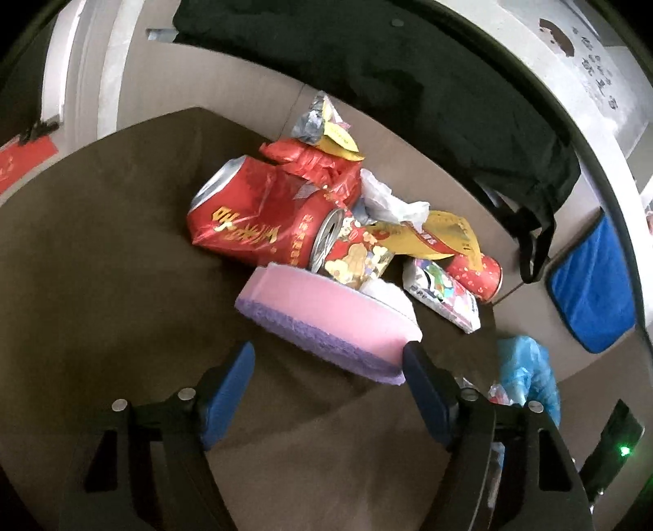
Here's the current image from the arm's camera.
Pixel column 230, row 393 lies at roughly 0.076m from the camera.
Relative to the camera, pixel column 276, row 259 sits at a depth of 0.152m.
The nearer to the camera, of pixel column 240, row 181 and pixel column 442, row 163, is pixel column 240, row 181.
In the comparison between pixel column 243, row 409 and pixel column 175, row 194, the closer to the camera is pixel column 243, row 409.
Pixel column 367, row 139 lies at roughly 0.290m from the camera.
